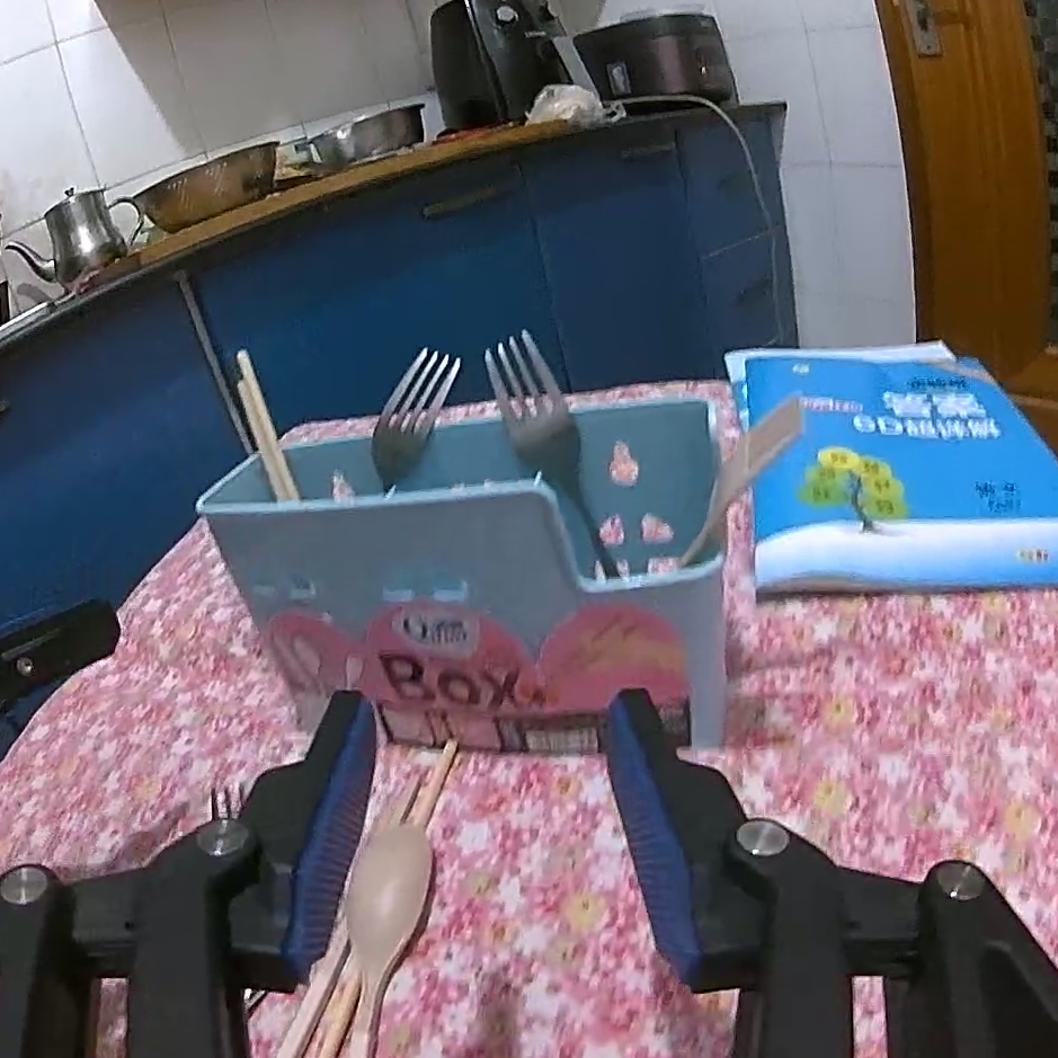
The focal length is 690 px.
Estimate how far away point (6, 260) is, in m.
0.834
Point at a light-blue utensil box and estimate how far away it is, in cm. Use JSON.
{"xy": [456, 596], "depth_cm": 22.3}
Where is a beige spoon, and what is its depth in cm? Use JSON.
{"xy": [393, 876], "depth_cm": 21.0}
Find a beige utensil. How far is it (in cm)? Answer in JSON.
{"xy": [781, 424], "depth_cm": 18.6}
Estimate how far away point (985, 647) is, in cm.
23.2
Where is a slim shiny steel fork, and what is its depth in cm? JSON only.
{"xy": [406, 424], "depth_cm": 27.0}
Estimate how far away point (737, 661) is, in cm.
27.7
